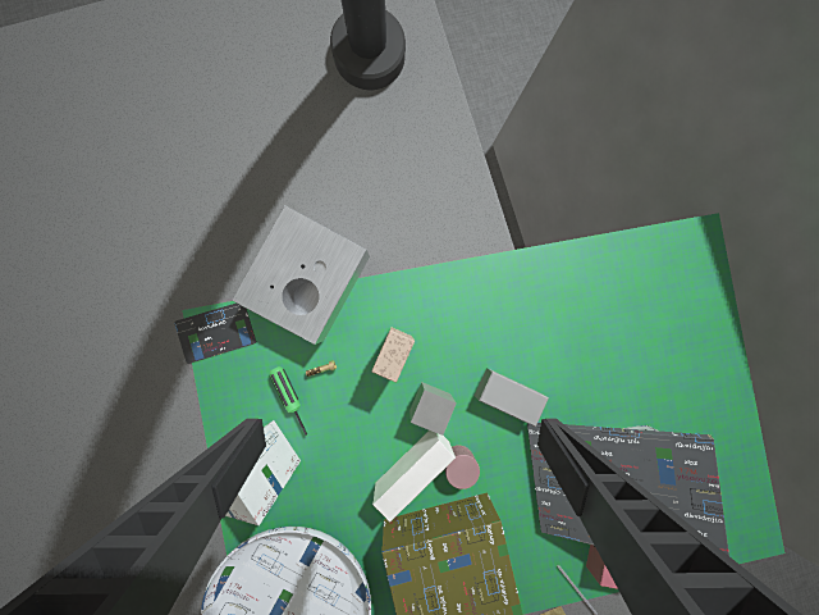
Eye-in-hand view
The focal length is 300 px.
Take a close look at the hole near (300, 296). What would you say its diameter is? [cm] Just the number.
4

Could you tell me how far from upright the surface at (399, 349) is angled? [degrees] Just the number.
90

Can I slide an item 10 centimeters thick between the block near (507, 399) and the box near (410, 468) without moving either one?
No

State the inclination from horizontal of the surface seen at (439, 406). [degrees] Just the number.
0

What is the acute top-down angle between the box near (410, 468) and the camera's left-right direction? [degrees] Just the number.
43

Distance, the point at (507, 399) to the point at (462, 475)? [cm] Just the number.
10

